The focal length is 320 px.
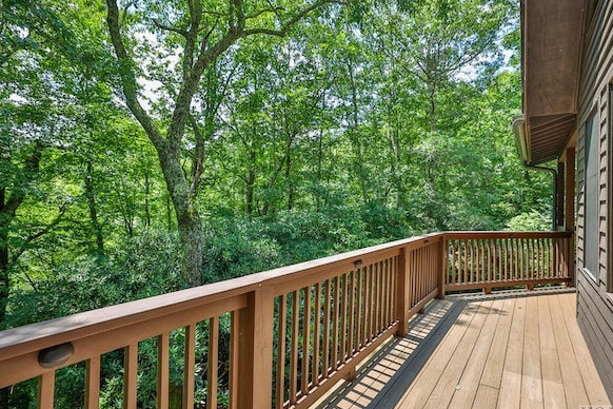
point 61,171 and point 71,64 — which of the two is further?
point 61,171

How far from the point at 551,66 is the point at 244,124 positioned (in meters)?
7.63

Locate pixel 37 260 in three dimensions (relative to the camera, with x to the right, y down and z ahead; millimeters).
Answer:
(-5732, 1196, 6909)

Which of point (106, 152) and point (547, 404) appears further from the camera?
point (106, 152)

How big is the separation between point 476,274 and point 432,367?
262cm

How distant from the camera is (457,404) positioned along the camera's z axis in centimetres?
212

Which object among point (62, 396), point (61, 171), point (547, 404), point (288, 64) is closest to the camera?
point (547, 404)

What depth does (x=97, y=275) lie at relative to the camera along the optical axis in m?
5.52

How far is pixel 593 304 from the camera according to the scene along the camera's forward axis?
2.73 meters

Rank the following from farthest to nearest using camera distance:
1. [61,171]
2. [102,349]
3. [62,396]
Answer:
1. [61,171]
2. [62,396]
3. [102,349]

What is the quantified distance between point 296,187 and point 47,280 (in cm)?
605

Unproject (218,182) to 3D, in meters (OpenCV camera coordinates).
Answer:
(-2.86, -0.71, 10.44)

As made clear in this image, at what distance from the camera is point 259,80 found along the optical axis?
9522mm

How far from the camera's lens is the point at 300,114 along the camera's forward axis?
9579 mm

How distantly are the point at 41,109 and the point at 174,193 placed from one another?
2794 millimetres

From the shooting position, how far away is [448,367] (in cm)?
260

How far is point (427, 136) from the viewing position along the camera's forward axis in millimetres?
9128

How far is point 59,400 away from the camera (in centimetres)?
433

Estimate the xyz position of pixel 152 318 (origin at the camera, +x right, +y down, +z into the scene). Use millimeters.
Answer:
(-525, 388, 1102)

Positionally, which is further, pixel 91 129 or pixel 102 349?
pixel 91 129

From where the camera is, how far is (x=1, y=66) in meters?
5.40

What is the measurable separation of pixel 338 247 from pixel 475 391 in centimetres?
522

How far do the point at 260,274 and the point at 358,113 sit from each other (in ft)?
32.3
